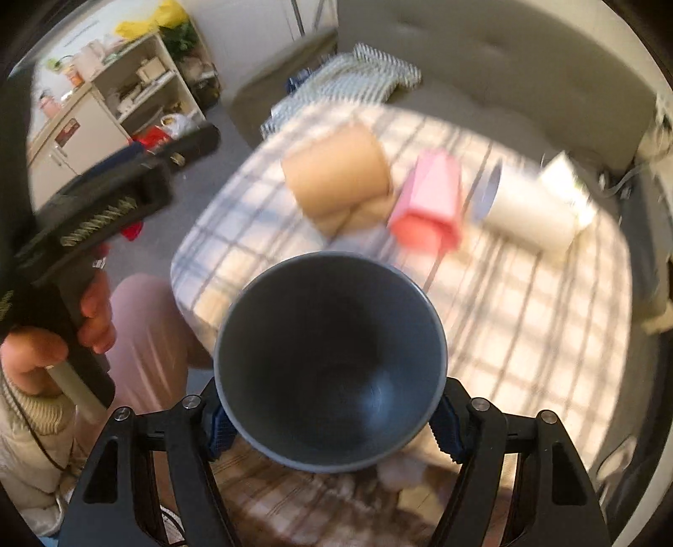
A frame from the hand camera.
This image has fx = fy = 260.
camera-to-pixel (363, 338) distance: 12.8 cm
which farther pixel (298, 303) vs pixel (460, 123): pixel (460, 123)
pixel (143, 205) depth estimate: 7.6 cm
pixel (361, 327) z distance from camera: 12.3 cm
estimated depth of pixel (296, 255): 26.2 cm
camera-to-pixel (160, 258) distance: 96.2 cm
